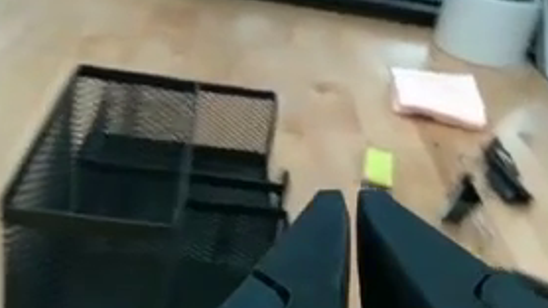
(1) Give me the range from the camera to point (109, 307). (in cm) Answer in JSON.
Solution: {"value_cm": 21.0}
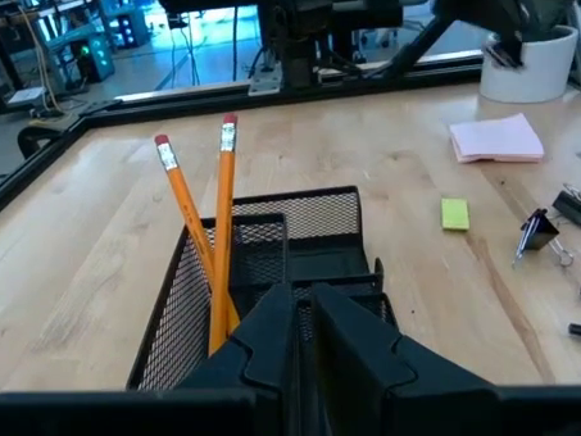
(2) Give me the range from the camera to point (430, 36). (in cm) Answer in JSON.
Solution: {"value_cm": 60.6}
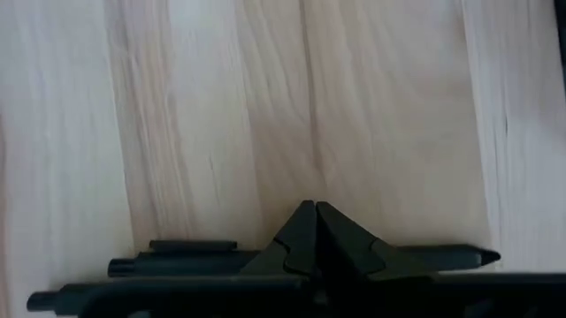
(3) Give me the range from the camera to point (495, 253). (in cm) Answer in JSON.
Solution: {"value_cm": 11.9}
